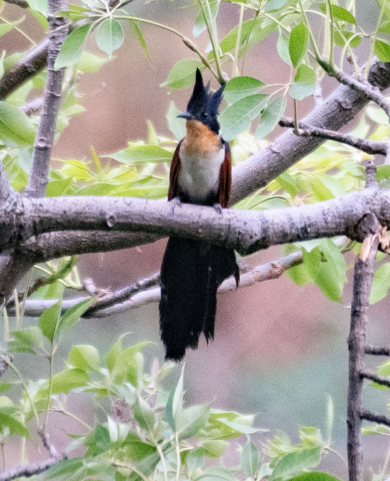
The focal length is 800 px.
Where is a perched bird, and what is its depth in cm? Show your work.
Pixel: (190, 255)
Opposite edges: (181, 358), (198, 69)
Apparent size = √((198 − 181)² + (358 − 69)²) = 289 px
Real size ≈ 43.8 cm
Depth = focal length × real size / apparent size = 800 × 43.8 / 289 = 121.2 cm
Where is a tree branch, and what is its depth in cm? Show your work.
Pixel: (153, 296)
Opposite edges: (11, 312), (343, 243)
Apparent size = √((343 − 11)² + (312 − 243)²) = 339 px
Real size ≈ 52.5 cm
Depth = focal length × real size / apparent size = 800 × 52.5 / 339 = 123.9 cm
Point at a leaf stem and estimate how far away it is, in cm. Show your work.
Pixel: (180, 35)
Opposite edges: (115, 16), (221, 77)
Apparent size = √((221 − 115)² + (77 − 16)²) = 122 px
Real size ≈ 15.3 cm
Depth = focal length × real size / apparent size = 800 × 15.3 / 122 = 100.3 cm
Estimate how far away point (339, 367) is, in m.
1.545
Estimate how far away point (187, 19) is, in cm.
151.4
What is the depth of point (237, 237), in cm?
88.8
